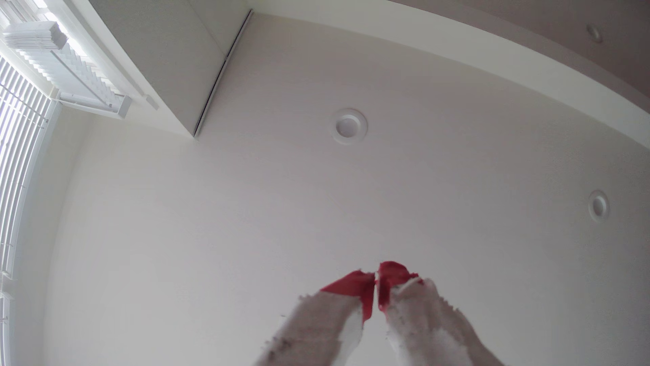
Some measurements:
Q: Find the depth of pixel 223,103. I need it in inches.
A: That's 53.7 in.
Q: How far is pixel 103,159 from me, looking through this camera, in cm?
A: It's roughly 134.9 cm from the lens.
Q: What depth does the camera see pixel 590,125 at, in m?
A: 1.328 m.
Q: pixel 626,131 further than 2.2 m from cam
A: no
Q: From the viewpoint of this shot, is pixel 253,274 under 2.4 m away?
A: yes
